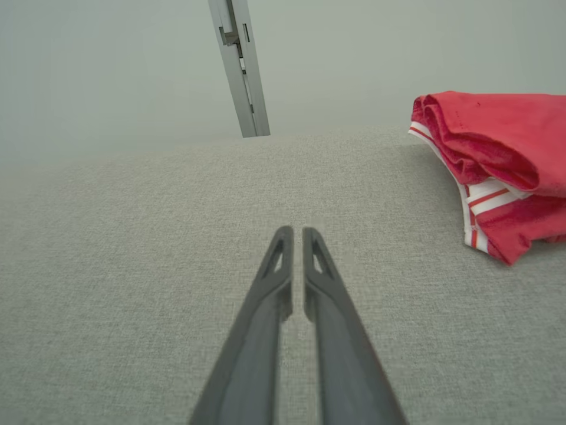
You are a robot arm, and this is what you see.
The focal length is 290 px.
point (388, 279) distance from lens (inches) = 8
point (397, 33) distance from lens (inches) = 24
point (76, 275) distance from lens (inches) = 10
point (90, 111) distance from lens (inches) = 29
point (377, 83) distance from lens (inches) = 26
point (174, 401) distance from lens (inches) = 6
